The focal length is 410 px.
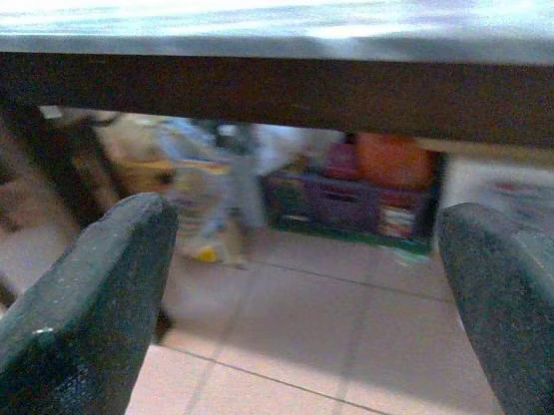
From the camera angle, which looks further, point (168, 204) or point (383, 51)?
point (383, 51)

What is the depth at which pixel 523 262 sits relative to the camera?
0.068 meters

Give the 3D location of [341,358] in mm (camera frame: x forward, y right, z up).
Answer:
(827, 134, -311)

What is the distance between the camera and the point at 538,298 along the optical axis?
0.207ft

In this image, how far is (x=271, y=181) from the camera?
3.327ft

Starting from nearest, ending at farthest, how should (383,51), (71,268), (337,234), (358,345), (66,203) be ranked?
(71,268) → (383,51) → (66,203) → (358,345) → (337,234)

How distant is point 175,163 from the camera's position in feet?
2.924

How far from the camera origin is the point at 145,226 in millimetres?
81

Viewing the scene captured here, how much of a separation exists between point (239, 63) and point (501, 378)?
0.290m

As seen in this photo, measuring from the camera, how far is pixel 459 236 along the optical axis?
0.292ft

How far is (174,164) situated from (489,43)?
0.766 m

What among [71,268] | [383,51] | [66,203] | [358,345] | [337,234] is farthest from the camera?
[337,234]

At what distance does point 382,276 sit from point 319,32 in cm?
77.8

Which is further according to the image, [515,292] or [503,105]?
[503,105]

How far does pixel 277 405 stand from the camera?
78.5cm

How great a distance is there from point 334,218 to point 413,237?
19.9cm

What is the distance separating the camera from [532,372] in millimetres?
66

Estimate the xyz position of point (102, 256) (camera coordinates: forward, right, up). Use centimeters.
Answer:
(6.8, -2.9, -0.8)

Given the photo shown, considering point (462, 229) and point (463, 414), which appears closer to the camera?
point (462, 229)

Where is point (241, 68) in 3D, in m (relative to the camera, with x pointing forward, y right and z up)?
(0.318, -0.028, 0.110)

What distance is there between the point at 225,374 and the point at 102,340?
846mm

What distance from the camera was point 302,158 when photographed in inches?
39.69

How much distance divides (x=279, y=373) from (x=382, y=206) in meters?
0.436
